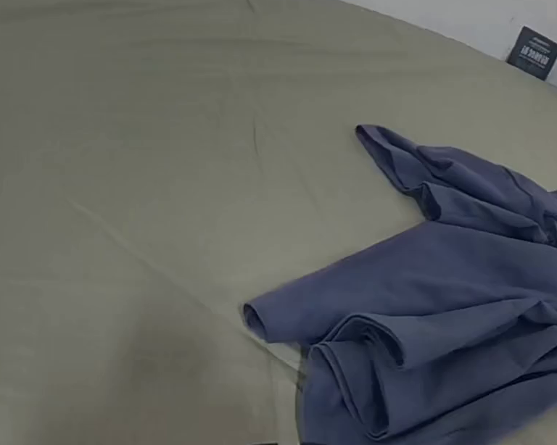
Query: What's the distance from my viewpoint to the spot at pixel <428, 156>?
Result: 39.4 cm.
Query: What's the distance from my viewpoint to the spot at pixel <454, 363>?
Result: 24.9 cm.
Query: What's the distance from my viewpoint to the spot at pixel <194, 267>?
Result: 26.3 cm.
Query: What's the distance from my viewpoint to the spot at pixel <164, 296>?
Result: 24.2 cm.
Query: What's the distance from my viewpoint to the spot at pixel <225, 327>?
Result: 23.8 cm.
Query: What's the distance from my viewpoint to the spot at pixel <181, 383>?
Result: 20.7 cm.
